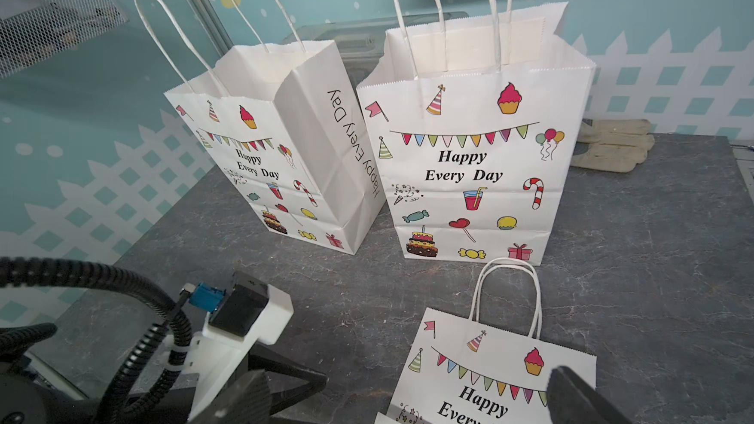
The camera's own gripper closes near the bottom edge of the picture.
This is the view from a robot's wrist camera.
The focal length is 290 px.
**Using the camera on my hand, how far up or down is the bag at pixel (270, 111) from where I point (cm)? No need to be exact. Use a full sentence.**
In the gripper's frame, the bag at pixel (270, 111)'s up/down displacement from the approach line is 6 cm up.

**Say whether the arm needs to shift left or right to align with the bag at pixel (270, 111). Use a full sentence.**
In the photo, the bag at pixel (270, 111) is found to the left of the gripper.

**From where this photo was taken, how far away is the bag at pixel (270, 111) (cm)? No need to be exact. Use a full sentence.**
From where the picture was taken, the bag at pixel (270, 111) is about 32 cm away.

